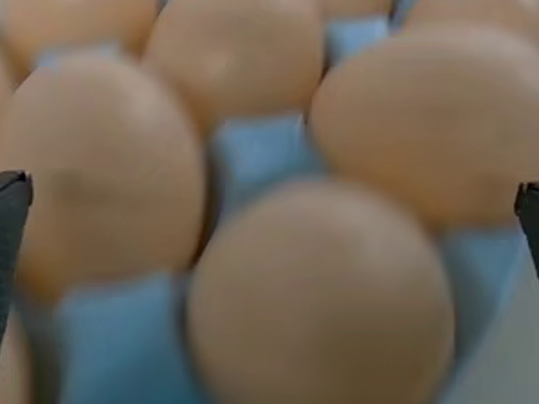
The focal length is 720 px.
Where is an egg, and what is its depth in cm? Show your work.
Pixel: (319, 307)
Endpoints: (186, 318), (453, 318)
Apparent span = 453 − 186 = 267 px
Actual span ≈ 3.9 cm
Depth = focal length × actual span ÷ apparent span = 720 × 3.9 ÷ 267 = 10.5 cm
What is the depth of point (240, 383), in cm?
9.8
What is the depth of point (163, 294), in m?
0.109
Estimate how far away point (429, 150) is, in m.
0.124
